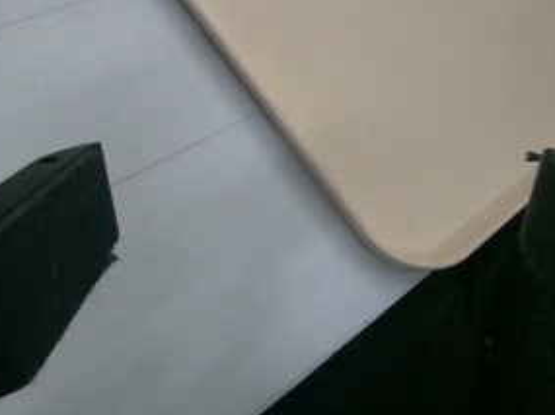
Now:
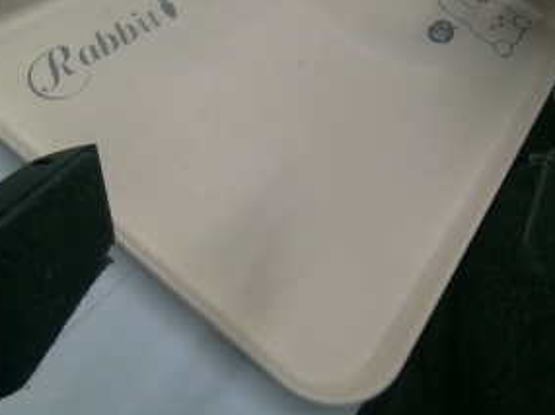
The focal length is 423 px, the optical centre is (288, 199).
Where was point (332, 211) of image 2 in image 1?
[434, 118]
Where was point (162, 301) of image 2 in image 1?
[273, 147]
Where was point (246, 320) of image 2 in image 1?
[341, 182]
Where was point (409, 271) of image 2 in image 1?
[492, 189]
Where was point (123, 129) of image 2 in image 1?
out of view
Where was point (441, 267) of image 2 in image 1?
[523, 193]
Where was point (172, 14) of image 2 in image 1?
out of view
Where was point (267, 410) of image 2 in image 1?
[343, 257]
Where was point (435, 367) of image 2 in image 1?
[483, 292]
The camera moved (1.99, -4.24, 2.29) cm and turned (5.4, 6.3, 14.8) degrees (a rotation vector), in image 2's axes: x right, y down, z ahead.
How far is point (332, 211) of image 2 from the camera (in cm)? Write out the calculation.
In image 1: (434, 118)
Lens distortion: small
Without the rotation = (434, 118) rotated by (-5.4, -6.3, -14.8) degrees = (363, 133)
Shift in y = 133 - 211 = -78 px
Pixels from centre = 133 - 199 = -66 px
Depth = (focal length * move down - pixels from centre * move ahead) / shift = (423 * (-4.24) - (-66) * 2.29) / (-78) = (-1793.52 - (-151.14)) / (-78) = -1642.38 / (-78) = 21.1 cm
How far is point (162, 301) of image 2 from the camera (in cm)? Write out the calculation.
In image 1: (273, 147)
Lens distortion: small
Without the rotation = (273, 147) rotated by (-5.4, -6.3, -14.8) degrees = (219, 198)
Shift in y = 198 - 301 = -103 px
Pixels from centre = 198 - 199 = -1 px
Depth = (focal length * move down - pixels from centre * move ahead) / shift = (423 * (-4.24) - (-1) * 2.29) / (-103) = (-1793.52 - (-2.29)) / (-103) = -1791.23 / (-103) = 17.4 cm
